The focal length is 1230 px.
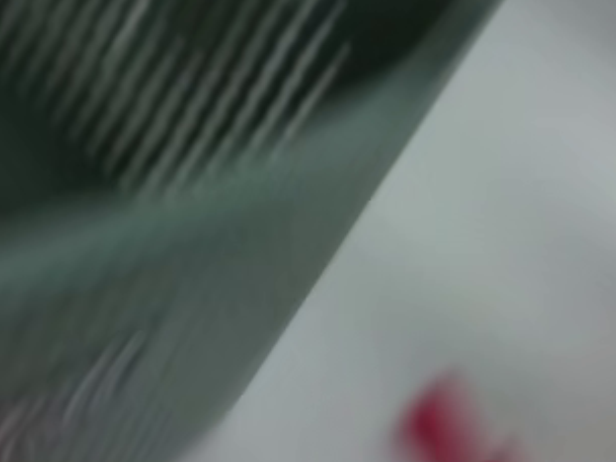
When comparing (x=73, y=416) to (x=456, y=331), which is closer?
(x=73, y=416)

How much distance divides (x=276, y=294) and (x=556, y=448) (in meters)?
0.189

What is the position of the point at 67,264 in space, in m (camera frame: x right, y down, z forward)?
(-0.044, 0.006, 0.227)

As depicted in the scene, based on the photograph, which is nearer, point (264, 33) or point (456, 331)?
point (264, 33)

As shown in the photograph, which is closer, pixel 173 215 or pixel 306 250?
pixel 173 215

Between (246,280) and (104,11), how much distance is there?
0.615 feet

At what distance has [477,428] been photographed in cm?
49.7

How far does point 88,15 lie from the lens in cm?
47.9

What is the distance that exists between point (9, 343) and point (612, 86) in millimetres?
646

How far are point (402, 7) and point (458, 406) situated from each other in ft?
0.567

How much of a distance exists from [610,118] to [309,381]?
1.236 ft

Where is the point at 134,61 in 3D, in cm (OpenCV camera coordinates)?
(-6.7, -6.6, 47.6)

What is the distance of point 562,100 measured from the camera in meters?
0.765

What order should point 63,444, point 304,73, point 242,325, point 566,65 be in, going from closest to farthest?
1. point 63,444
2. point 242,325
3. point 304,73
4. point 566,65

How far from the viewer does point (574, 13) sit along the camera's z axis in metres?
0.884

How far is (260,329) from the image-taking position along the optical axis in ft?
1.246

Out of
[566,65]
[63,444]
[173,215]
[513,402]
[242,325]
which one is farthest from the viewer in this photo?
[566,65]

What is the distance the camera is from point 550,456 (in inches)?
19.92

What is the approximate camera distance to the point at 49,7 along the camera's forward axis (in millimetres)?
487

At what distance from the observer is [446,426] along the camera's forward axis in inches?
19.17

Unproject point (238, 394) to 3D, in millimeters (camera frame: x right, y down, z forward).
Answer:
(-24, 55, 420)

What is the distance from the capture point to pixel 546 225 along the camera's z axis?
2.108 feet

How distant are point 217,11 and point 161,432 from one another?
167mm
